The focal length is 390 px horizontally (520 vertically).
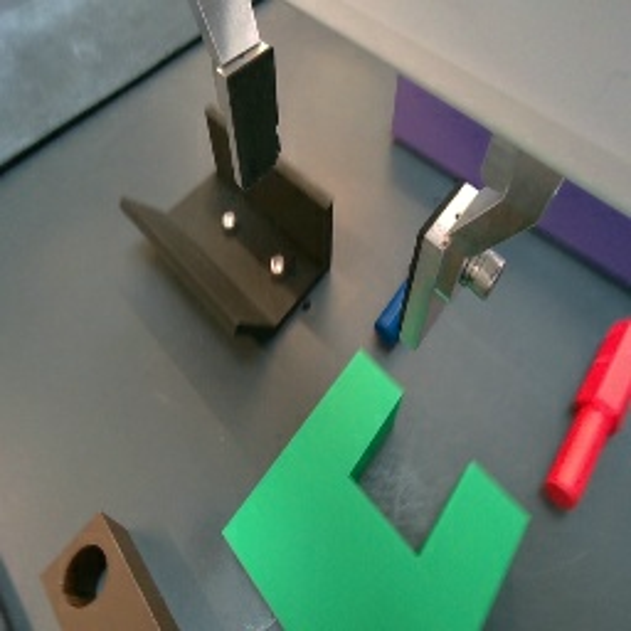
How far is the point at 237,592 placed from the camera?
190mm

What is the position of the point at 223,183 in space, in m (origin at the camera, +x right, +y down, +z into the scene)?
(-0.069, -0.080, 0.310)

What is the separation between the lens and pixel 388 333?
238 millimetres

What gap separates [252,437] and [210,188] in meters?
0.16

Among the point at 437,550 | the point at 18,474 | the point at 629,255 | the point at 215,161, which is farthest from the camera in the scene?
the point at 215,161

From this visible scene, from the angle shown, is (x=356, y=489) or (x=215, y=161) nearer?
(x=356, y=489)

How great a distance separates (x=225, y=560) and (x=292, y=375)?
8.6 cm

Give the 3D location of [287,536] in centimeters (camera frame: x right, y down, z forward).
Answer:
(-1.0, 7.5, 17.4)

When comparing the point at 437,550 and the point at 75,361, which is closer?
the point at 437,550

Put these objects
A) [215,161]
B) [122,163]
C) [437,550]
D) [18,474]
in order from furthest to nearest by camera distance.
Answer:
[122,163] > [215,161] > [18,474] > [437,550]

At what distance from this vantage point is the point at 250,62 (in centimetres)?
14.7

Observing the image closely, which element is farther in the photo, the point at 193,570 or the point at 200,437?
the point at 200,437

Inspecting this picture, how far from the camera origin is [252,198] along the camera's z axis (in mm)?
294

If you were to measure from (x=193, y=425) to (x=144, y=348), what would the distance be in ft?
0.19

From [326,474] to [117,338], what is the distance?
0.16 meters

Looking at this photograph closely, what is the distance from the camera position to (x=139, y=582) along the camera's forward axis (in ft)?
0.56

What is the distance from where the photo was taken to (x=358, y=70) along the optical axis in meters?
0.39

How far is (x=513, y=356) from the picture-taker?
244 mm

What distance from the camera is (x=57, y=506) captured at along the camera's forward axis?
0.21m

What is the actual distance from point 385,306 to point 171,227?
0.16 m

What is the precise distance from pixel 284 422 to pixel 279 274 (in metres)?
0.08

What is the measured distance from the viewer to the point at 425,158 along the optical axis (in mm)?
327

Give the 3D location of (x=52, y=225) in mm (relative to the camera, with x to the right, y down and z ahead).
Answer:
(-205, -54, 305)
